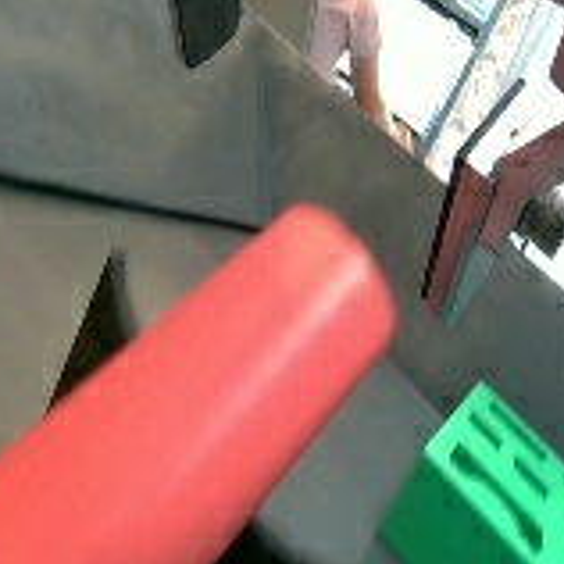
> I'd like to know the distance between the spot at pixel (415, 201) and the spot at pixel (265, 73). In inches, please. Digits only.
9
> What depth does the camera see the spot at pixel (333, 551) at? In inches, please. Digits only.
12
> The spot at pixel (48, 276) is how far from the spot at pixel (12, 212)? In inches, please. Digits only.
2
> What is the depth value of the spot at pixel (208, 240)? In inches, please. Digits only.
20
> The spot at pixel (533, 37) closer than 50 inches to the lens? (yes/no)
Yes
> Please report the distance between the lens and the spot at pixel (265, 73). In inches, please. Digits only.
26
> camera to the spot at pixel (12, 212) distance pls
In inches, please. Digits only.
13
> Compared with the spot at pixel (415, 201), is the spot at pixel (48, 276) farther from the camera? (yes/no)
No
